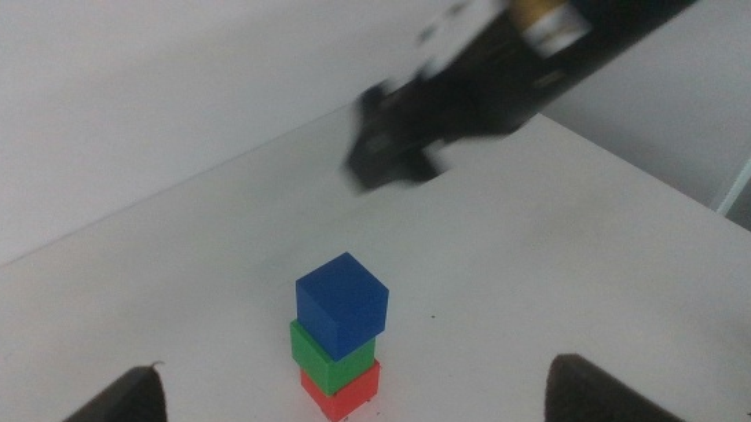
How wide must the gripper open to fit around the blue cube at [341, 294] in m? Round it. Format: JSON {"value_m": 0.07}
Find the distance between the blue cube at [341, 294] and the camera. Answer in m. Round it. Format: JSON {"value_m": 0.46}
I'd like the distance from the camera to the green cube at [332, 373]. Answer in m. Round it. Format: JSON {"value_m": 0.49}
